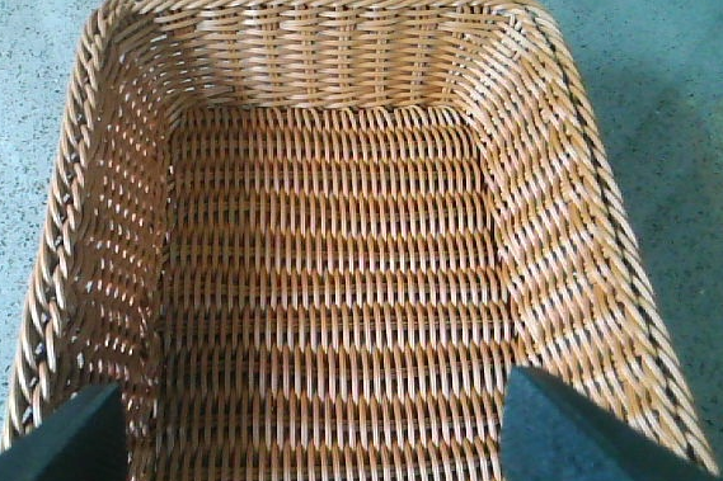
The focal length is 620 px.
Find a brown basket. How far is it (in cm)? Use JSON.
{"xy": [336, 207], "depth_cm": 33.2}
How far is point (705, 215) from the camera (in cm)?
36.0
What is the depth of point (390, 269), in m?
0.32
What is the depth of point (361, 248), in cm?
32.1
